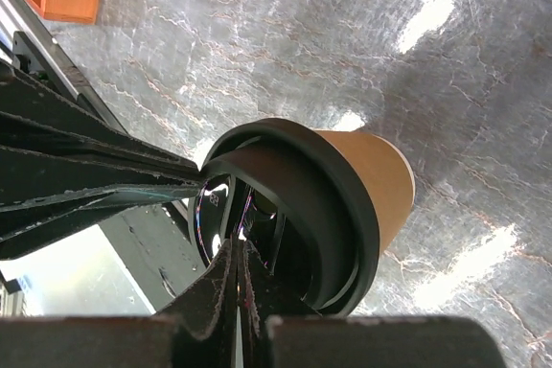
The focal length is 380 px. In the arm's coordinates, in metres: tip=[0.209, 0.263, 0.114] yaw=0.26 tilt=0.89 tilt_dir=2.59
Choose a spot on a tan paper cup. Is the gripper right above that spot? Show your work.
Tan paper cup: pixel (384, 172)
Where the gripper would land: (352, 195)
Offset right in the image: about 0.038 m
Offset up in the image: about 0.028 m
Image right, in the arm's axes = (cos(yaw), sin(yaw)) = (cos(0.26), sin(0.26)) = (0.966, 0.257)
Image up, in the arm's axes = (-sin(yaw), cos(yaw)) = (-0.257, 0.966)
Move = offset right * image right + offset up * image up = 0.038 * (0.966, 0.257) + 0.028 * (-0.257, 0.966) = (0.030, 0.037) m
Goal = tip + move = (0.209, 0.263) + (0.030, 0.037) = (0.239, 0.300) m
Distance to move = sqrt(0.030^2 + 0.037^2) = 0.048 m
Lined up (within 0.02 m)? 0.048 >= 0.02, so no
